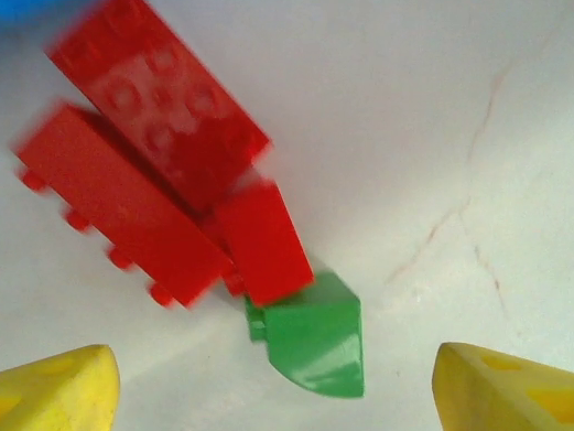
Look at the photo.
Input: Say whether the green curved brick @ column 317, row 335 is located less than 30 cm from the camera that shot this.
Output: yes
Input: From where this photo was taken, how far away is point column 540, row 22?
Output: 15.9 cm
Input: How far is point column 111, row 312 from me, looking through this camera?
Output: 14.9 cm
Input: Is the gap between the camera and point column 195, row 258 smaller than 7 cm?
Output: no
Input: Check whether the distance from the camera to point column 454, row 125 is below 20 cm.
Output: yes
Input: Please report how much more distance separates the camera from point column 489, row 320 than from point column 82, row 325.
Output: 2.5 cm
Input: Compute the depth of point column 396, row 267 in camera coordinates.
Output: 16.3 cm
